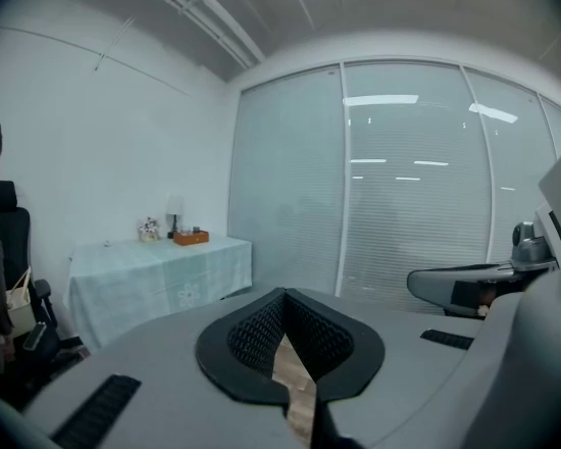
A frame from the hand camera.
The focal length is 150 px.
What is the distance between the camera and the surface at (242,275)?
1.25 metres
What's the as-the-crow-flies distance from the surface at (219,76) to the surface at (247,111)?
0.80 metres
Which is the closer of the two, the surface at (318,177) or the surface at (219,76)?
the surface at (318,177)
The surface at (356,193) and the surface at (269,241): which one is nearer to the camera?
the surface at (356,193)
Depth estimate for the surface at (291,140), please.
1.16 metres
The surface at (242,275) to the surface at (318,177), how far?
1.00 metres
